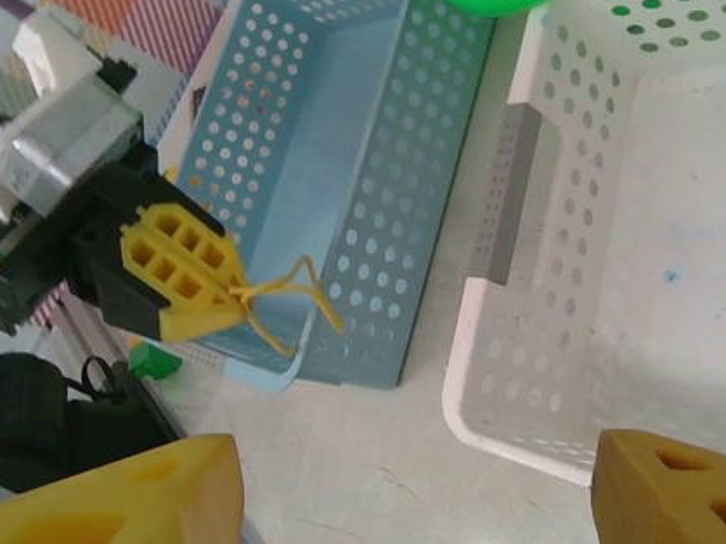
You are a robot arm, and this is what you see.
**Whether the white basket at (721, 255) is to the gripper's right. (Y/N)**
Y.

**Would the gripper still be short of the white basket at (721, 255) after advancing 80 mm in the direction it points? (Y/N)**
Y.

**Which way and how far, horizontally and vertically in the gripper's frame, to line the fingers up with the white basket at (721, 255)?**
137 mm right / 75 mm down.

